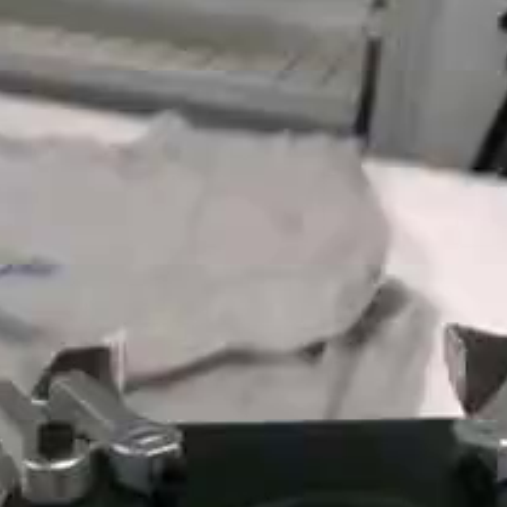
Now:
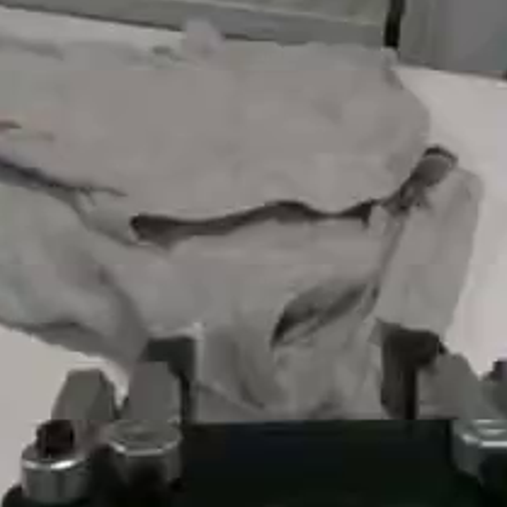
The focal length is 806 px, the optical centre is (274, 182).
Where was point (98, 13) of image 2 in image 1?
[73, 81]
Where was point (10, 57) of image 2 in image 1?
out of view
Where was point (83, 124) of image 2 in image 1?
[41, 240]
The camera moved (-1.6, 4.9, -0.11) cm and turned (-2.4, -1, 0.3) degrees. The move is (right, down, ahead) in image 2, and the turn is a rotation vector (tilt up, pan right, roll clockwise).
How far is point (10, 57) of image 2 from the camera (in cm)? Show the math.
Same point in image 1: out of view, so can't triangulate
Depth by eye ~ 57.7 cm
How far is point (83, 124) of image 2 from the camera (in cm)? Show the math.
Same point in image 1: (41, 240)
Lens distortion: small
Without the rotation = (41, 240) rotated by (2.4, 1, -0.3) degrees = (57, 207)
Disparity in y = 207 - 124 = 83 px
Pixels from centre = 207 - 182 = 25 px
Depth = (focal length * move down - pixels from centre * move ahead) / disparity = (806 * 4.9 - 25 * (-0.11)) / 83 = (3949.4 - (-2.75)) / 83 = 3952.15 / 83 = 47.6 cm
